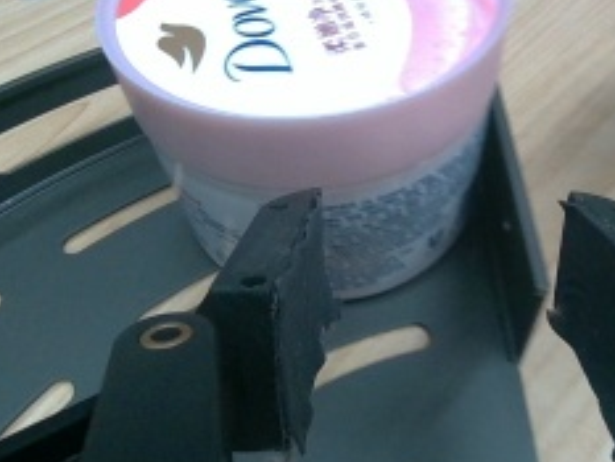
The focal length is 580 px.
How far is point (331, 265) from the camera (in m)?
0.147
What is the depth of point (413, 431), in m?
0.142
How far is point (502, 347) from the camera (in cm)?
15.5
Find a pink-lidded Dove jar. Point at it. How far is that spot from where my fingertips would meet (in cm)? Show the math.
Where the fingertips would meet: at (439, 257), depth ≈ 11.4 cm
Pink-lidded Dove jar: at (302, 19), depth ≈ 12.6 cm
Ahead = object depth - fingertip depth = 12.6 - 11.4 = 1.2 cm
Right of the fingertips ≈ -2.9 cm
Down from the fingertips ≈ -5.2 cm
Straight-line distance = √(ahead² + right² + down²) = √(1.2² + (-2.9)² + (-5.2)²) = 6.1 cm
